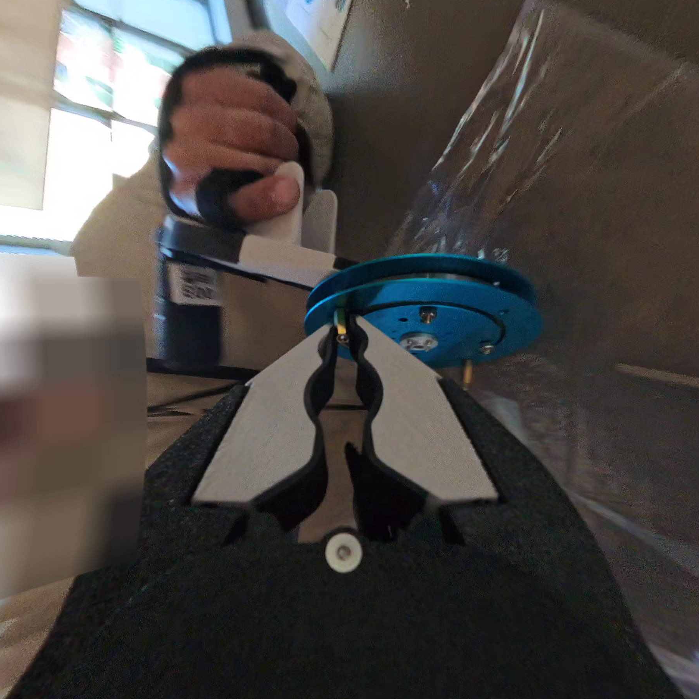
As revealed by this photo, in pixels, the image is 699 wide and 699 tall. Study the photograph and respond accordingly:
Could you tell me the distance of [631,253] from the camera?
14.0cm

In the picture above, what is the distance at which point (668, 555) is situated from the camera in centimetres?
13.1

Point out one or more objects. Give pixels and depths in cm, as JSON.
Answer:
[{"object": "short brass post", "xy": [341, 322], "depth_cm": 13.6}, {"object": "plastic sheet", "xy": [540, 181], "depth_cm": 17.2}, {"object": "blue discs", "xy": [422, 310], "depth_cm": 13.6}]

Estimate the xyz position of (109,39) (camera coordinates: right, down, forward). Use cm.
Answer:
(-207.2, -265.2, 270.8)

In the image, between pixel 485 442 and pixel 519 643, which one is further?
pixel 485 442

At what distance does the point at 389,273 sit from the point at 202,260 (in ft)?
0.42

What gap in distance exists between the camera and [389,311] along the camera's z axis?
13.9 cm

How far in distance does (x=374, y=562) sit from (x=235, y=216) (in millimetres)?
168

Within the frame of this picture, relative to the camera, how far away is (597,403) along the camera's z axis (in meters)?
0.15

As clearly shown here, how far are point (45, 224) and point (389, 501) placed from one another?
3.18 m

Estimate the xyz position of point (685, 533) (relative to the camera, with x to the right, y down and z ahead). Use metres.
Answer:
(0.135, 0.075, 0.127)

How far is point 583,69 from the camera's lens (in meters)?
0.15

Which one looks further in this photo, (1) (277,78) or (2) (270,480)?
(1) (277,78)

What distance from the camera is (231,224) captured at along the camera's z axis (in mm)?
168

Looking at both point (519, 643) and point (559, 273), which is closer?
point (519, 643)

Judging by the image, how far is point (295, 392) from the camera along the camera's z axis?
9.0 cm

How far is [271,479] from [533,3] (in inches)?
10.47

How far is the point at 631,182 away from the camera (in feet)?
0.46
